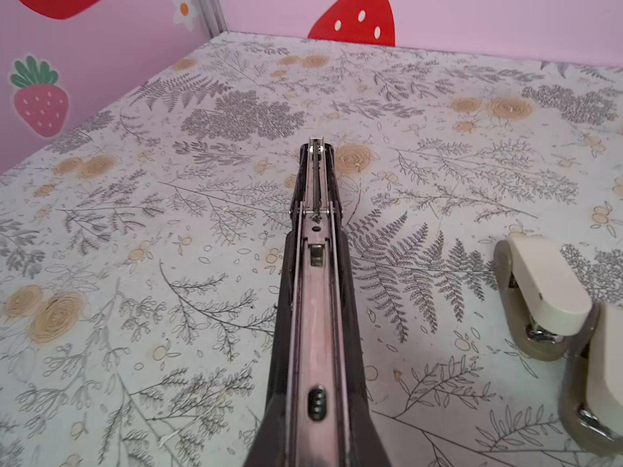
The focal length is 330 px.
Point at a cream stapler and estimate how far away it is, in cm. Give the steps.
Location: (547, 302)
Endpoints: (503, 306), (581, 284)
Apparent span = √((581 - 503)² + (306 - 284)²) = 81 px
Actual span ≈ 4.2 cm
Distance from the camera = focal length · actual span / apparent span = 330 · 4.2 / 81 = 17.1 cm
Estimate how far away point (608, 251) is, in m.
0.220
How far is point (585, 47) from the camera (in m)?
0.396
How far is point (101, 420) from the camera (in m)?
0.194
